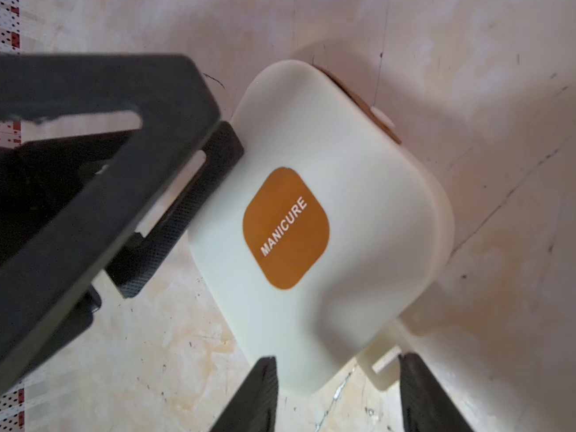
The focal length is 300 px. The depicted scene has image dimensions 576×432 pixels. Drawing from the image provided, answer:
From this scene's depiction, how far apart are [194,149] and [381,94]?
0.08 meters

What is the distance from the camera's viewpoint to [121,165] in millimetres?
72

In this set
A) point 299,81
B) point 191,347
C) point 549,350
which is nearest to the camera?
point 549,350

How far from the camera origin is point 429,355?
11.1cm

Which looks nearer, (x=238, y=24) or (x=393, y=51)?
(x=393, y=51)

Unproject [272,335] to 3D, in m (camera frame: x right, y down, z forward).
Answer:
(-0.005, 0.046, 0.125)

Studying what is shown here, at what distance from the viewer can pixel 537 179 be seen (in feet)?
0.29

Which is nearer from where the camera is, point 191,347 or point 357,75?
point 357,75

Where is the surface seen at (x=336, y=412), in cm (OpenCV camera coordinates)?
(2.4, 8.6, 13.8)

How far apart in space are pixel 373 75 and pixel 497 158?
6.1 cm

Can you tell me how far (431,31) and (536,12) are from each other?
35 mm

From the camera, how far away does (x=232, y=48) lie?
18.5 centimetres

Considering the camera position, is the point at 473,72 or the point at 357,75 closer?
the point at 473,72

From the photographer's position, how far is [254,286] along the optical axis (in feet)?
0.43

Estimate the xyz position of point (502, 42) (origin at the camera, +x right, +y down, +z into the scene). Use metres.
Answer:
(0.075, -0.057, 0.094)

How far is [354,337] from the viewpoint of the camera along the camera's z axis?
4.03 inches

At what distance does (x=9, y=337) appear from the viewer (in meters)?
0.06

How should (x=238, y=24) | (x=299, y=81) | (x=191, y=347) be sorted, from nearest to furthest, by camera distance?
(x=299, y=81) < (x=238, y=24) < (x=191, y=347)

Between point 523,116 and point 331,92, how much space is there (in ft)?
0.22

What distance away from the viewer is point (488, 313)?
97mm

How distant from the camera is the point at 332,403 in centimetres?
13.9

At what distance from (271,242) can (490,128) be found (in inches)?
3.64

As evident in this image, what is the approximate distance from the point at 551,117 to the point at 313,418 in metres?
0.15
